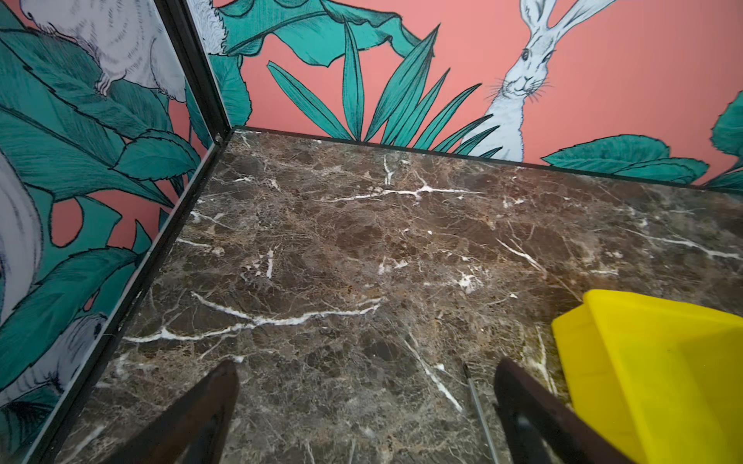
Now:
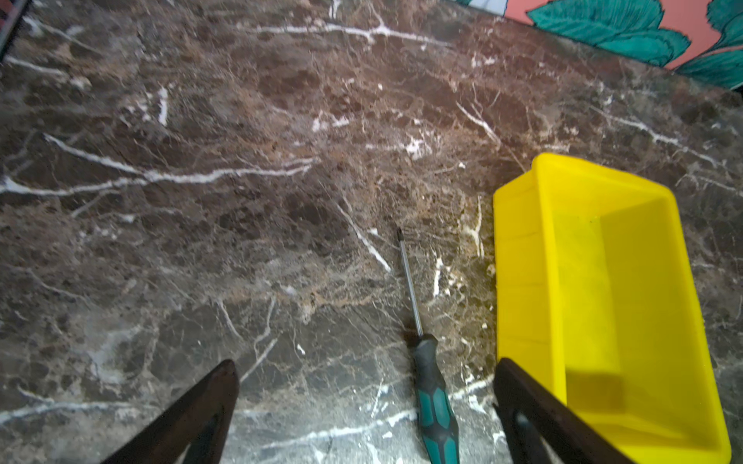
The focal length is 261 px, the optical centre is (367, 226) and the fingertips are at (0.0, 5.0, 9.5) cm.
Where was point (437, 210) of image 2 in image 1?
[498, 342]
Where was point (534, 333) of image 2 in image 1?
out of view
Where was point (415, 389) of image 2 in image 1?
out of view
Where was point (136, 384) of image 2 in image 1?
out of view
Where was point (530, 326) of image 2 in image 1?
out of view
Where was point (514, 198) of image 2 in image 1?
[574, 332]
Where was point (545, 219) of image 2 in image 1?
[613, 358]
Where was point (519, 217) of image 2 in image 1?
[584, 352]
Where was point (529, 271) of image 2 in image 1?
[613, 416]
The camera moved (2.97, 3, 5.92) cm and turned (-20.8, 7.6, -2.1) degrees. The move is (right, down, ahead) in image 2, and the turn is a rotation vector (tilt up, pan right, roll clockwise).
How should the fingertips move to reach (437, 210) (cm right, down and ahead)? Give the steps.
Same point in image 1: (498, 342)
Lens distortion: small, but non-square pixels can throw off triangulation
Estimated depth ≈ 29.7 cm
Right of the camera = (x - centre x) * depth / focal length = (437 - 367) * 29.7 / 261 = 8.0 cm
Down from the camera = (y - centre y) * depth / focal length = (210 - 226) * 29.7 / 261 = -1.8 cm
Offset = (right, down, depth) - fingertips = (8.0, -1.8, 29.7) - (0.0, 5.0, 9.5) = (8.0, -6.8, 20.2) cm
Is that point where the fingertips would close? no
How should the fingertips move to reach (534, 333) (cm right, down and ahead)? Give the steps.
Same point in image 1: out of view, so can't triangulate
Estimated depth ≈ 22.6 cm
Right of the camera ≈ 14.6 cm
Down from the camera ≈ 8.7 cm
Offset = (right, down, depth) - fingertips = (14.6, 8.7, 22.6) - (0.0, 5.0, 9.5) = (14.6, 3.7, 13.1) cm
Is that point where the fingertips would close? no
